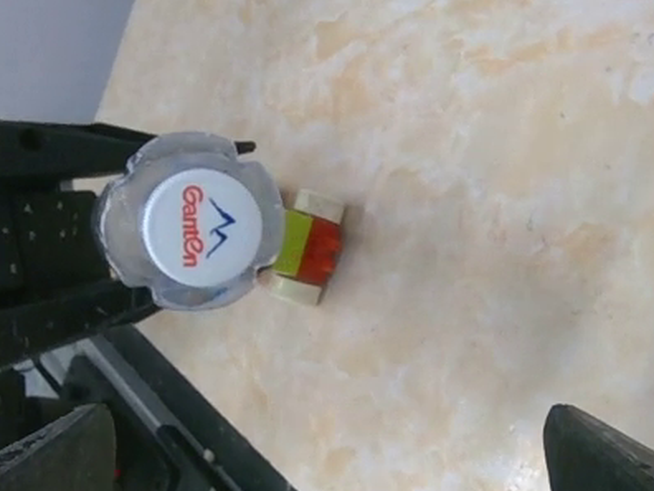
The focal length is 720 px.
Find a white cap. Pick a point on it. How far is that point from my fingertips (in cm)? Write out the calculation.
Where the fingertips would meet: pixel (329, 414), depth ~ 14.9 cm
White cap: pixel (200, 224), depth ~ 18.6 cm
Forward = object depth - fingertip depth = 18.6 - 14.9 = 3.7 cm
Right of the fingertips ~ -3.5 cm
Down from the fingertips ~ -4.4 cm
Distance = sqrt(forward**2 + right**2 + down**2) = sqrt(3.7**2 + (-3.5)**2 + (-4.4)**2) = 6.7 cm
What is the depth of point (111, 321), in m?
0.265
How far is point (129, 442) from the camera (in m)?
0.511
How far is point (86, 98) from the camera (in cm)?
73.4
